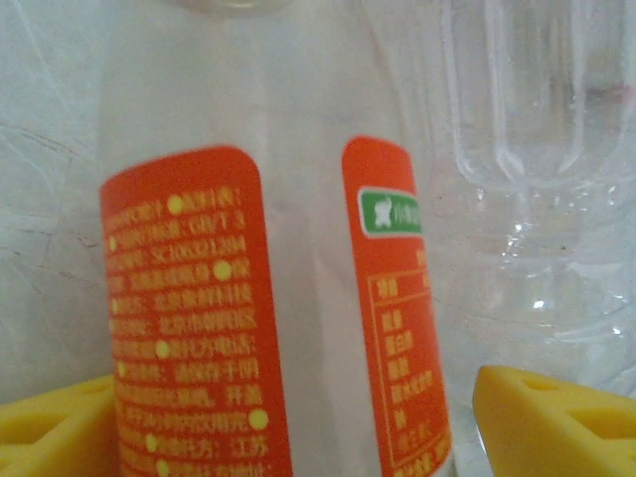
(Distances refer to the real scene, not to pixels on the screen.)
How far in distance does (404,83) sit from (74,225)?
0.362 ft

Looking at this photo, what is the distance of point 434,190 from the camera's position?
13.9 cm

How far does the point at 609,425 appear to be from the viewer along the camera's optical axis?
7.0cm

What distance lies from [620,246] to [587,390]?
0.167m

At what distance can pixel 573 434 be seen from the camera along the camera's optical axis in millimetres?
61

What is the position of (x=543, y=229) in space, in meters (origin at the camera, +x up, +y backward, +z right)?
(0.005, -0.170, 0.101)

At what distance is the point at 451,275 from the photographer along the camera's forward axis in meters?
0.142

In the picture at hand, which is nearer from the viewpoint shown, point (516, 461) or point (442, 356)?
point (516, 461)

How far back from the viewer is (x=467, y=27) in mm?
151

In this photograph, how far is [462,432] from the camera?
0.142m

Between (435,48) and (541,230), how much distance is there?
0.090 metres

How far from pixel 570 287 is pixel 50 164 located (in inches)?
8.03

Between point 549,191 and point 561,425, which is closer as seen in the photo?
point 561,425

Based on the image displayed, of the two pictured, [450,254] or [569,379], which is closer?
[450,254]

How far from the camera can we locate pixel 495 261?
154mm

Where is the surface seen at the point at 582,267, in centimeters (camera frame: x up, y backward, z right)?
(-1.3, -18.4, 12.9)

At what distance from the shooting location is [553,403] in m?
0.070

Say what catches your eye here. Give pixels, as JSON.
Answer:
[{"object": "orange-labelled bottle", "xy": [199, 298]}]
